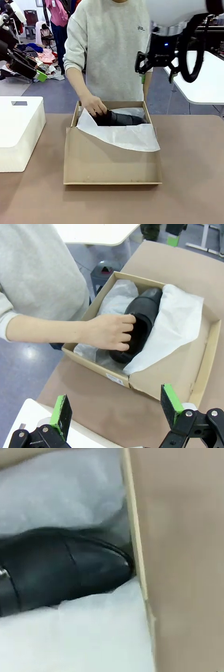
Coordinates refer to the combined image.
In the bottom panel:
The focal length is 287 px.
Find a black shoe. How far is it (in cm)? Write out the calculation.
Position in the image: (59, 566)
Edge pixels: (21, 533), (35, 609)
Size in pixels = √((35 − 21)² + (609 − 533)²) = 77 px
Real size ≈ 9.4 cm
Depth = focal length × real size ÷ size in pixels = 287 × 9.4 ÷ 77 = 35.0 cm
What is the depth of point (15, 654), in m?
0.385
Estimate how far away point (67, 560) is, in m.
0.329
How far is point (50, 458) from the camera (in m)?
0.346
